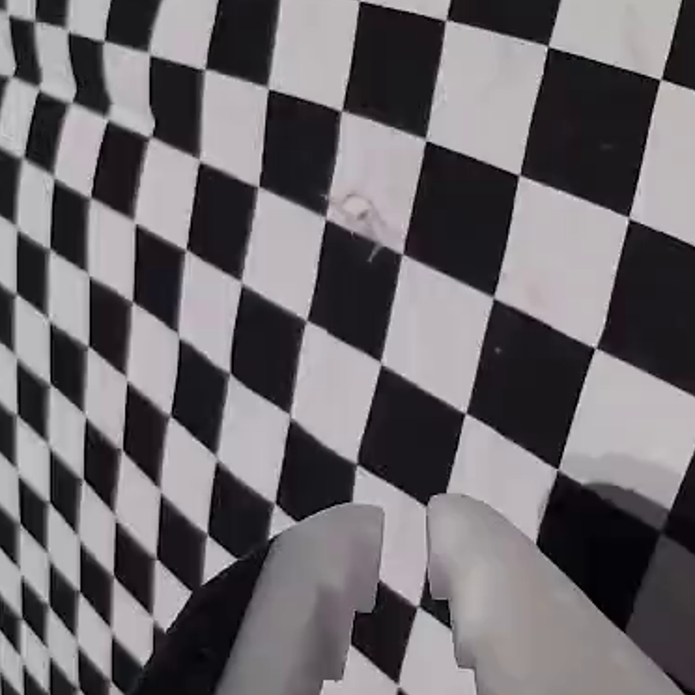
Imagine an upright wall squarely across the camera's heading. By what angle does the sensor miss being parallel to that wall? ~42°
